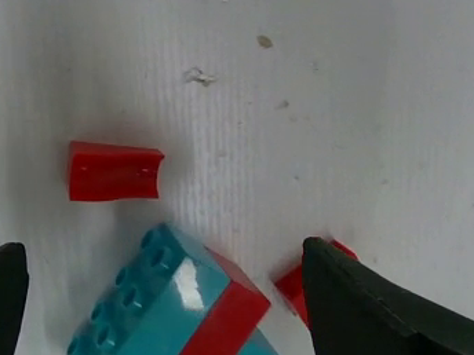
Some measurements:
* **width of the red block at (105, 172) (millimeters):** 18
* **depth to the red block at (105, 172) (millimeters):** 179
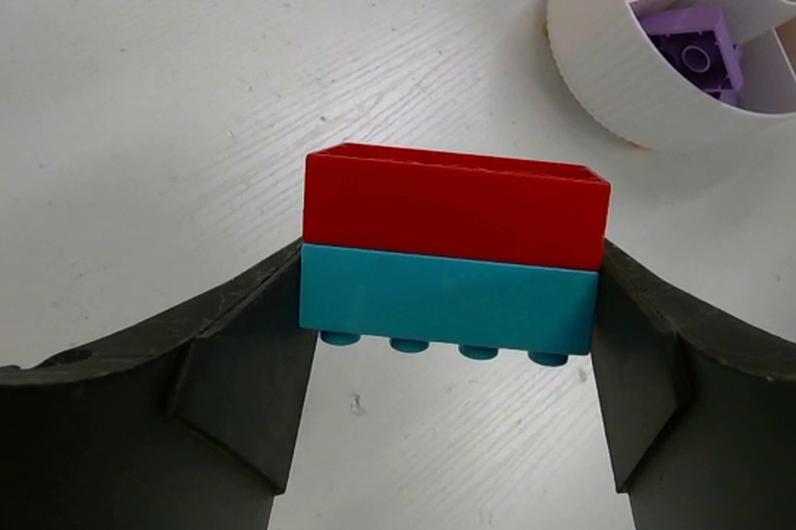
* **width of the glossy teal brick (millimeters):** 19
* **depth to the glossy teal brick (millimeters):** 123
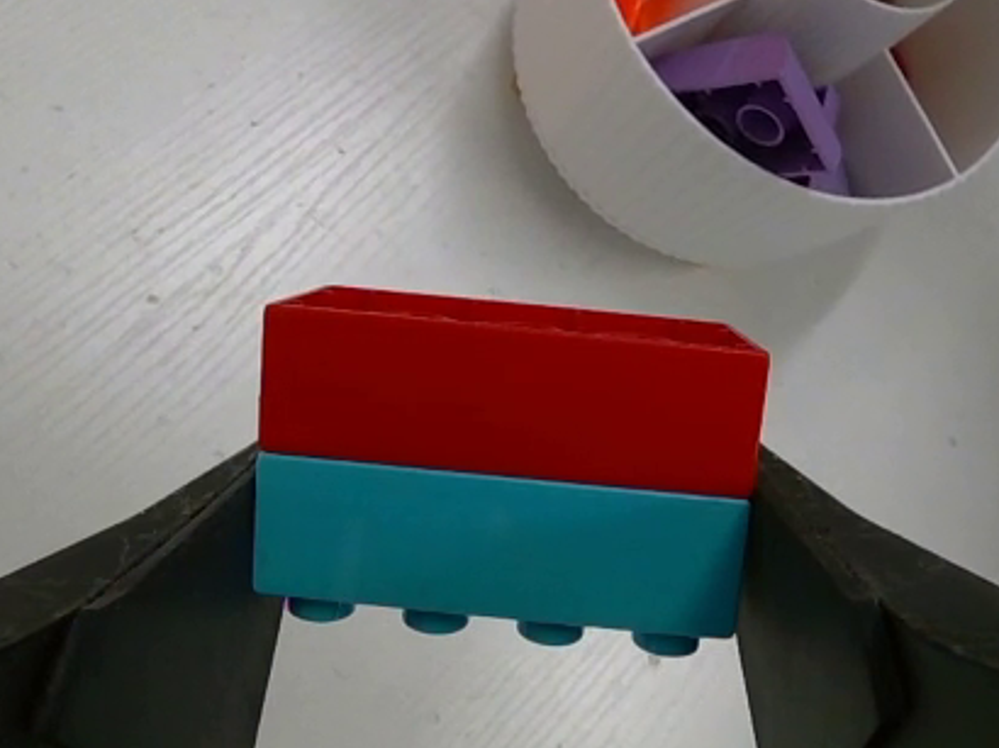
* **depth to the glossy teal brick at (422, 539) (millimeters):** 121
